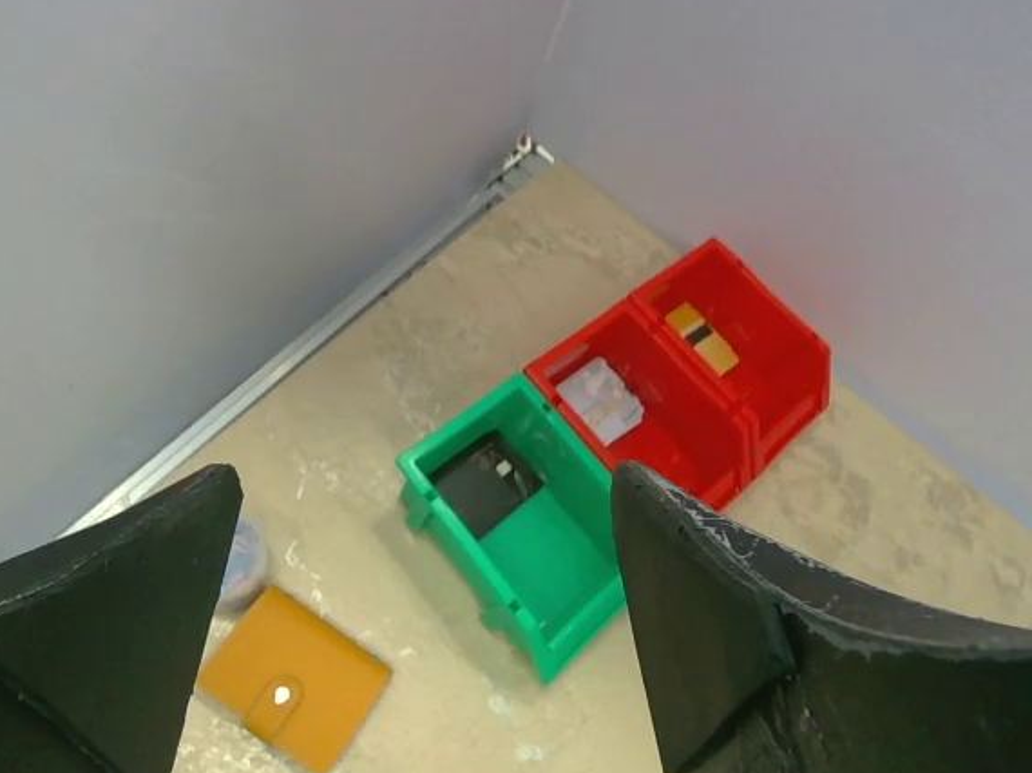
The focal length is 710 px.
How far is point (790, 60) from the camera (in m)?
0.533
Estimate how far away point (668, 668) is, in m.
0.109
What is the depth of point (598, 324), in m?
0.561
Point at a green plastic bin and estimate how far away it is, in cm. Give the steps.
Position in the image: (544, 576)
Endpoints: (451, 423), (605, 624)
Apparent span = √((605 − 451)² + (624 − 423)²) = 253 px
Actual span ≈ 18.0 cm
Depth = focal length × actual span ÷ apparent span = 710 × 18.0 ÷ 253 = 50.5 cm
